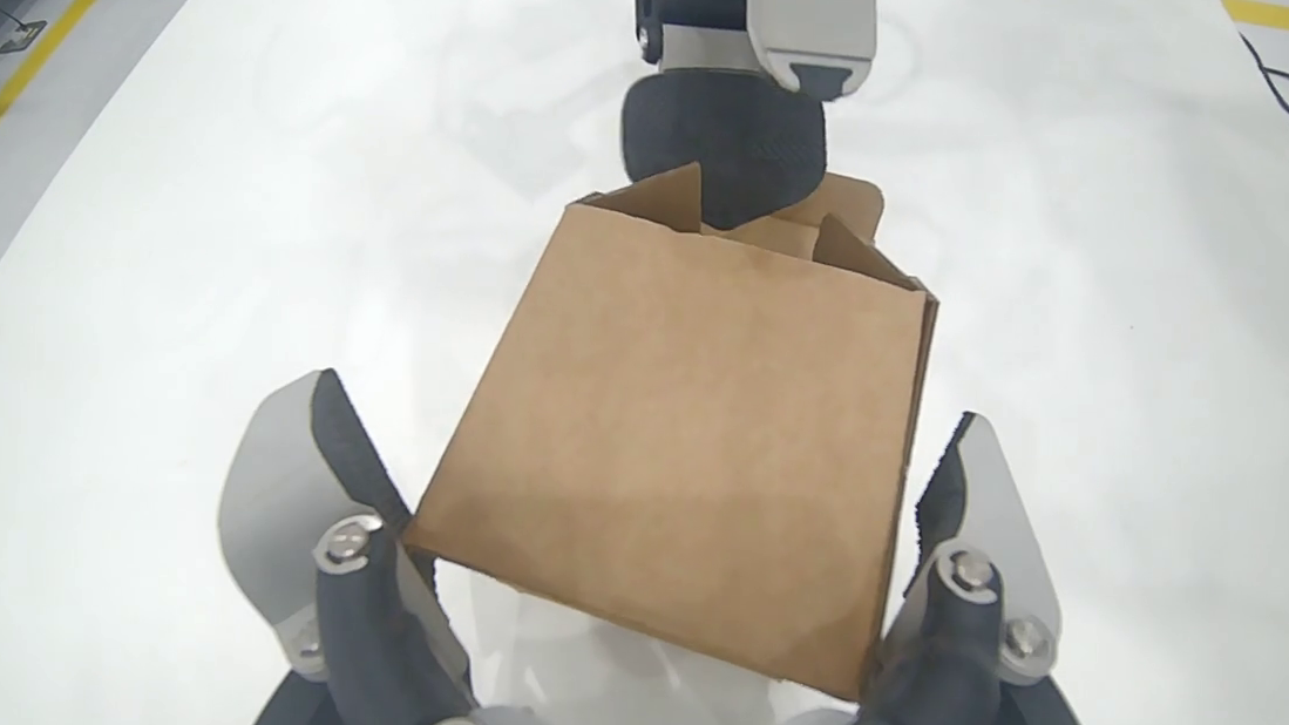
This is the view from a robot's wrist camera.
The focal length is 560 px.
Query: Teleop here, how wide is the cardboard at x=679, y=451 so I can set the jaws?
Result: about 8.0 cm
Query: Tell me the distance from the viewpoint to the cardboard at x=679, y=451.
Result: about 10.0 cm
